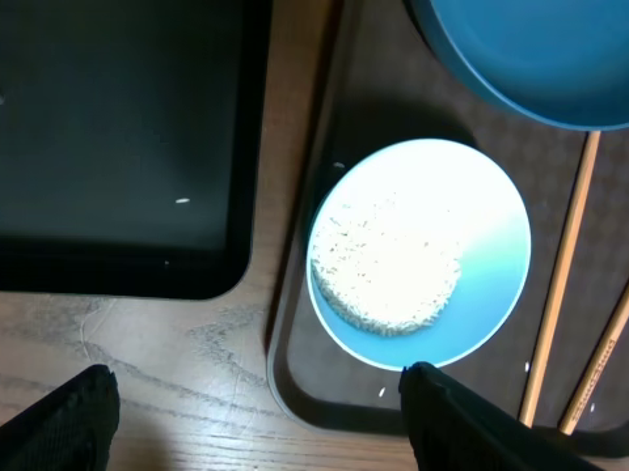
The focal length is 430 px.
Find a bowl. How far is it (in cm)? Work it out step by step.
Location: (443, 170)
Edges: (307, 254), (530, 254)
Apparent size = 530 - 307 = 223 px
Actual size ≈ 11.6 cm
Depth = focal length * actual size / apparent size = 430 * 11.6 / 223 = 22.4 cm
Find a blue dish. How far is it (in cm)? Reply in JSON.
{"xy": [565, 60], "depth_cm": 25.4}
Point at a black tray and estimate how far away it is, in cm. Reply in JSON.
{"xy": [397, 100], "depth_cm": 24.6}
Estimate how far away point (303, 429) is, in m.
0.279
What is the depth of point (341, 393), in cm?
27.3
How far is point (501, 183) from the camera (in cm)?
21.5
